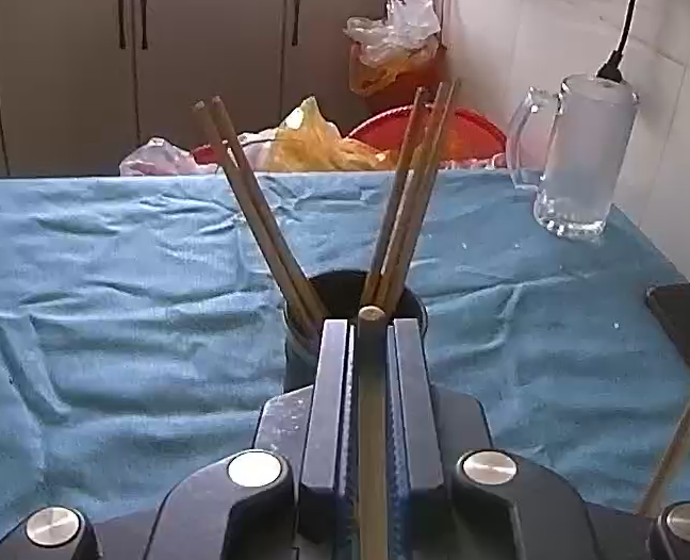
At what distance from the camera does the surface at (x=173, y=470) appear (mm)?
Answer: Approximately 387 millimetres
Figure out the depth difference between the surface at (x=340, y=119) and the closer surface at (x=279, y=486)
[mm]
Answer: Approximately 1600 millimetres
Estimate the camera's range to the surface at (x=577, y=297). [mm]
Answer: Approximately 567 millimetres
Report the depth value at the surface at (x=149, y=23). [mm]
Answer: Approximately 1414 millimetres
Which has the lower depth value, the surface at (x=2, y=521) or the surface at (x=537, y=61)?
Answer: The surface at (x=2, y=521)
